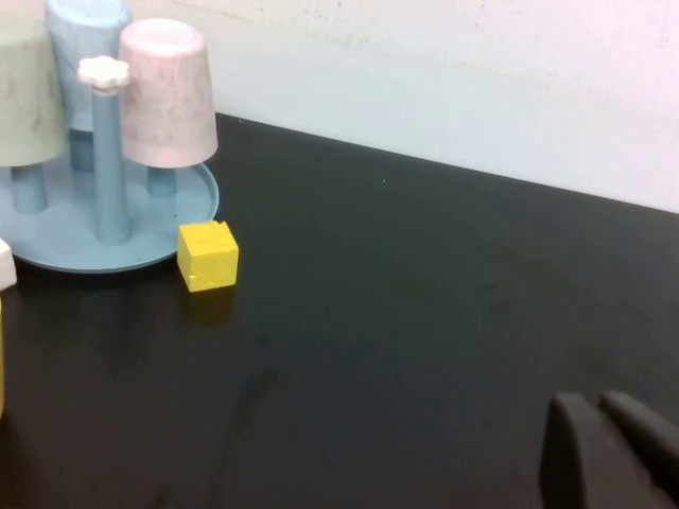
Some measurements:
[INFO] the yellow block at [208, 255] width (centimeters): 4.3
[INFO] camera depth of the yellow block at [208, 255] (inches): 16.5
